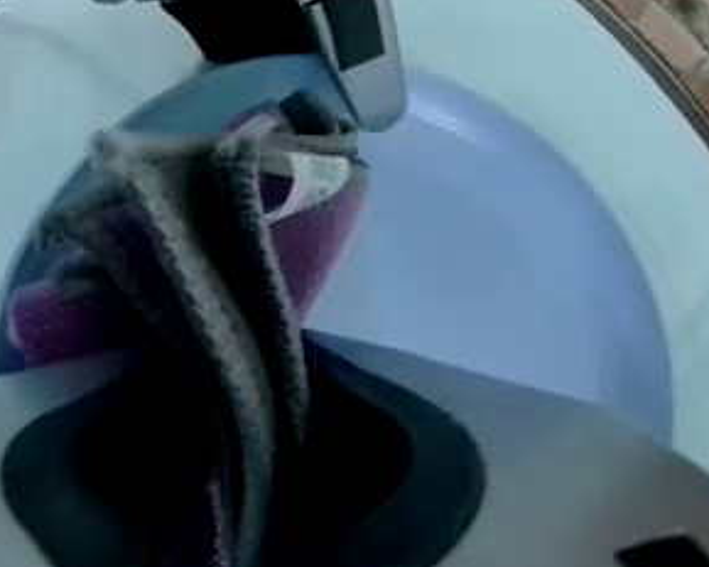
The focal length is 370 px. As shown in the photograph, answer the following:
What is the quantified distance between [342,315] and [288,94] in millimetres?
91

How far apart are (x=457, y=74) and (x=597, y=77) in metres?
0.19

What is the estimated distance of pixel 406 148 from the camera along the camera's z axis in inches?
6.81

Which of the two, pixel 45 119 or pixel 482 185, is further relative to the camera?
pixel 482 185

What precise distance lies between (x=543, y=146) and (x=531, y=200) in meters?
0.03

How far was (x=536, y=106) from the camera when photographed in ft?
0.82

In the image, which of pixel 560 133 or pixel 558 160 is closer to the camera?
pixel 558 160

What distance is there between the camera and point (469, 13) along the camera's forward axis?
277 mm

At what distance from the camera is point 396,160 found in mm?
171

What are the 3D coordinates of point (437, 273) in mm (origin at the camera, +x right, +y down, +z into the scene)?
(35, -3, 165)

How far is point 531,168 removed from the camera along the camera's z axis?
0.18m

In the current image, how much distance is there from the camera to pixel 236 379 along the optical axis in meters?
0.09

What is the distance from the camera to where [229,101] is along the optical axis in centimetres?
12.6

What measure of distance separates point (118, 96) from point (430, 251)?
6.35 inches

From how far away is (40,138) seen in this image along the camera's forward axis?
11.5 centimetres

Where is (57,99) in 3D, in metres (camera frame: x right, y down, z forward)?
(-0.138, -0.077, 0.121)

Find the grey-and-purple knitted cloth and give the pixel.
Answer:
[212, 285]

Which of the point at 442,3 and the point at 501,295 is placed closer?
the point at 501,295
